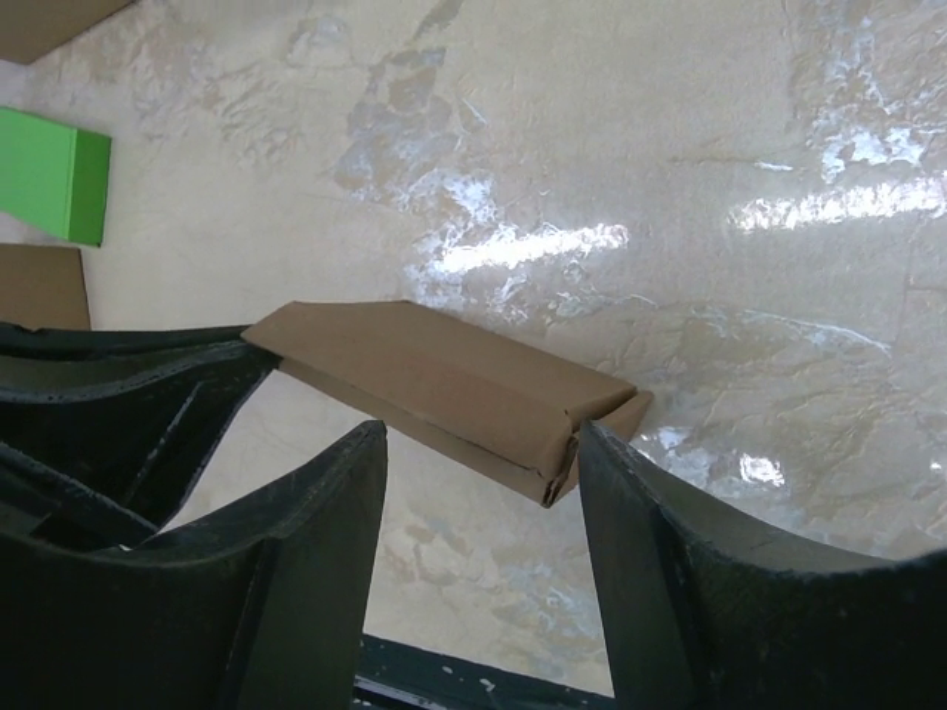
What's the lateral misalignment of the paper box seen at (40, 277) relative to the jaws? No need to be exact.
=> It comes to 13in left.
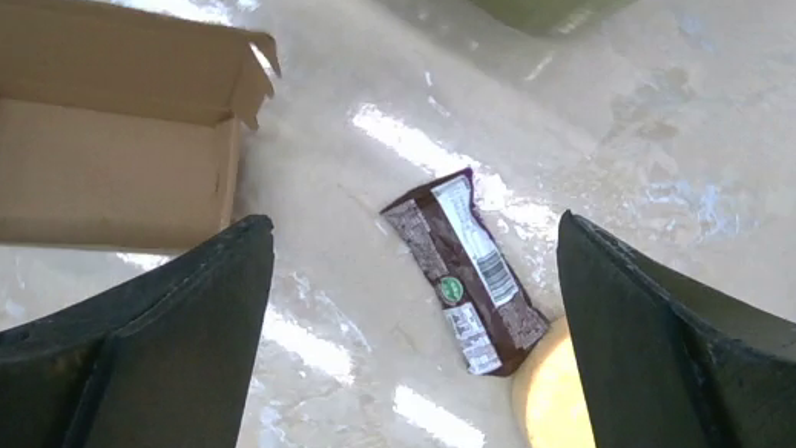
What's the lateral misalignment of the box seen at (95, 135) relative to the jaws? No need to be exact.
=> It comes to 7in left.
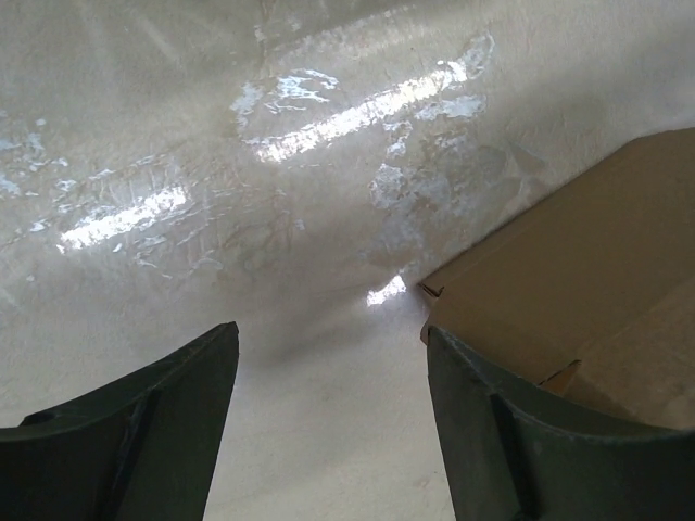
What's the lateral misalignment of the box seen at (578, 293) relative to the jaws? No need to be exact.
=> It comes to 3in right.
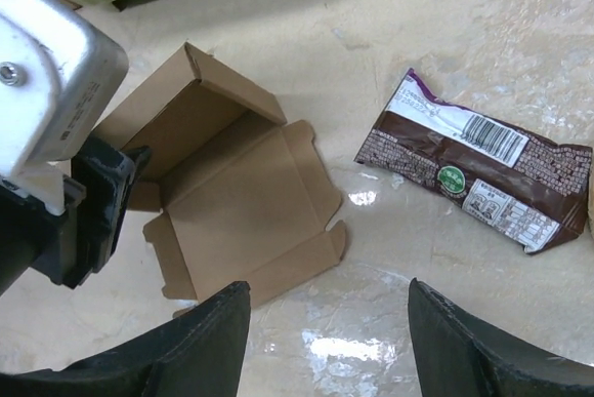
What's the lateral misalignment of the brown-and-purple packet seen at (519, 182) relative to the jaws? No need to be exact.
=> It comes to 4in right.
